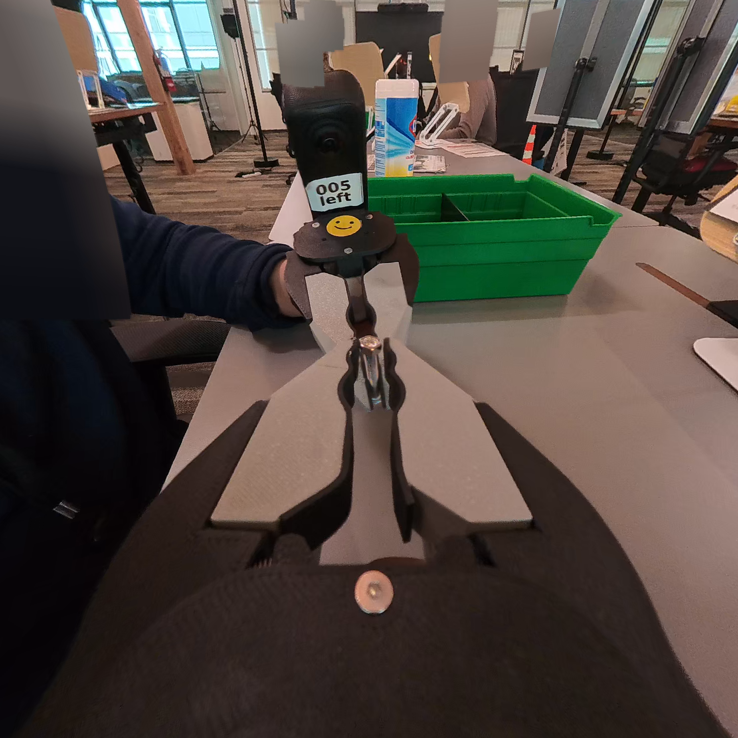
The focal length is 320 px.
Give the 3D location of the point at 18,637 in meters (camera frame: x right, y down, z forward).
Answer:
(-0.229, 0.176, 0.212)

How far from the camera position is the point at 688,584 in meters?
0.180

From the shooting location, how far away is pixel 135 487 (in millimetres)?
289

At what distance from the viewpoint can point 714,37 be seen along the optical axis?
0.678 metres

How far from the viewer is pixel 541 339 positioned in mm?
352

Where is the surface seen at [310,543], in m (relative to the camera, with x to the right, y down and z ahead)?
(-0.013, 0.039, 0.072)

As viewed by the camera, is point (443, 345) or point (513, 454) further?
point (443, 345)

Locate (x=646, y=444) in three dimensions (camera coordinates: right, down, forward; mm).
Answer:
(218, 59, 250)

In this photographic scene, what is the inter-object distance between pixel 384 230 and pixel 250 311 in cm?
18.8

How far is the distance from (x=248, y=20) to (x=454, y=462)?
23.716ft

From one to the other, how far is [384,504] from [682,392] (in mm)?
292

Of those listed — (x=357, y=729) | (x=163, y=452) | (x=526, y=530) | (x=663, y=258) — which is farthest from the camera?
(x=663, y=258)

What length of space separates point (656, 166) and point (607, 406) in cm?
296.7

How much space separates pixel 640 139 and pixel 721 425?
947mm

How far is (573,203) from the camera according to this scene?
0.418 metres

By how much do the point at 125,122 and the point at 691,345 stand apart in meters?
2.925

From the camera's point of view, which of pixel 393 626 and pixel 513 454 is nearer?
pixel 393 626

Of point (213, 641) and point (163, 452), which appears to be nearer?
point (213, 641)

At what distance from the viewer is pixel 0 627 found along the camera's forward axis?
205mm

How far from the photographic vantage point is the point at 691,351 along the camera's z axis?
334 millimetres

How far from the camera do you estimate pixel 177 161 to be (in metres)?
4.224

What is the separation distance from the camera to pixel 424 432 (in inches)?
3.35

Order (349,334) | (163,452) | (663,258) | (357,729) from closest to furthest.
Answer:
(357,729), (349,334), (163,452), (663,258)
